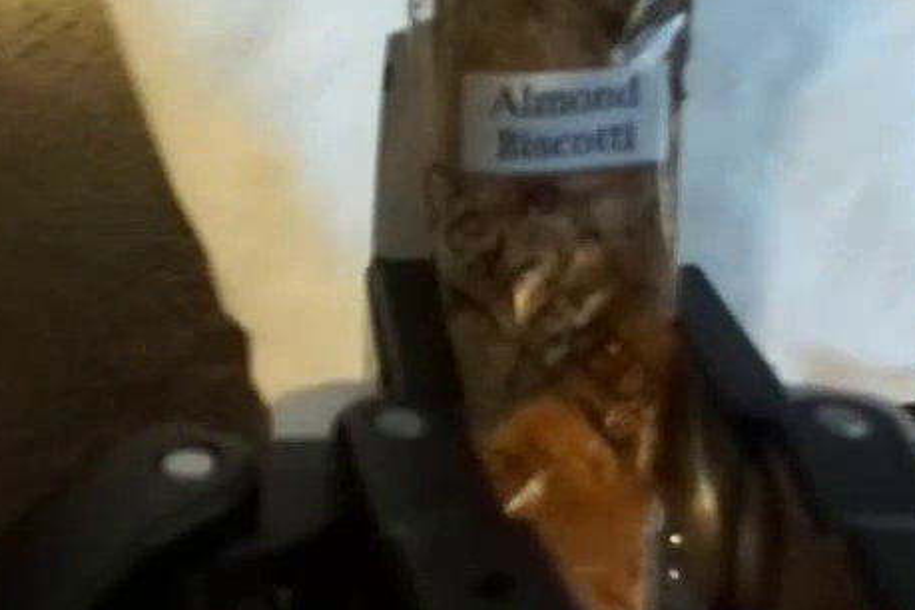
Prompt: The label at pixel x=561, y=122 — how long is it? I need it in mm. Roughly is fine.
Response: 21 millimeters.

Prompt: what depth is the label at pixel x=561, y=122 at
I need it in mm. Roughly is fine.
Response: 147 millimeters.

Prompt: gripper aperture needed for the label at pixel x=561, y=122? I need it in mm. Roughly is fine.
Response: 10 millimeters.

